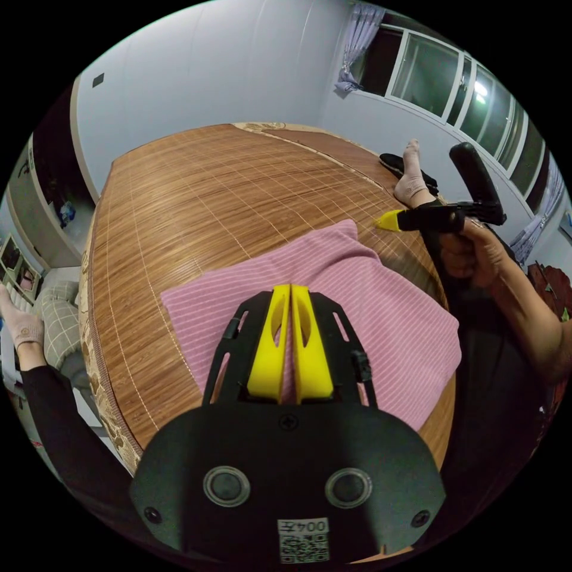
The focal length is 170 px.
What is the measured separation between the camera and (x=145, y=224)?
24.7cm

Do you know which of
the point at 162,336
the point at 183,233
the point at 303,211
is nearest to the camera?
the point at 162,336

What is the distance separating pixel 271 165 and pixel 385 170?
28.14 inches

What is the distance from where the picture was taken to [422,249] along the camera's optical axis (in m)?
0.360

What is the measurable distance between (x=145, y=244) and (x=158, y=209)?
11.1 centimetres

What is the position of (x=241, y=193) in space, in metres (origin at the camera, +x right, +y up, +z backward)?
(-0.107, 0.217, -0.333)

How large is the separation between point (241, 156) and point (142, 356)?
2.068ft

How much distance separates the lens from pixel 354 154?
0.751 metres

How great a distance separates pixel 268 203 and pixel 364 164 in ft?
2.325

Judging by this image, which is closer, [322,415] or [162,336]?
[322,415]

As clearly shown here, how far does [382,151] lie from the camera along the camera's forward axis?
0.943 m

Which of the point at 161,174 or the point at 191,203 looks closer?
the point at 191,203

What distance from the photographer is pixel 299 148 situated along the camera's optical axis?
1.959ft

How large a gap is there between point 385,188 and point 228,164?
57.1cm

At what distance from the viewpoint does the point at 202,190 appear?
0.325 meters

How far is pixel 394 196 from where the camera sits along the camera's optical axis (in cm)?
50.3

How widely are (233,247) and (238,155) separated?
1.531ft

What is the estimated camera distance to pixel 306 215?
32.3 centimetres

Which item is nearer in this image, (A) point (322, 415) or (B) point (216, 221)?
(A) point (322, 415)

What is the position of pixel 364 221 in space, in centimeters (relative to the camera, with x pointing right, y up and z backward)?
(18.2, 16.5, -35.8)

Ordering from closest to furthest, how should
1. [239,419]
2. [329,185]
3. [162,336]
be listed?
[239,419]
[162,336]
[329,185]

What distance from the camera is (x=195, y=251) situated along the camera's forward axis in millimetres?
235

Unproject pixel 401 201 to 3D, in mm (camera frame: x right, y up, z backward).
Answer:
(426, 337, -500)
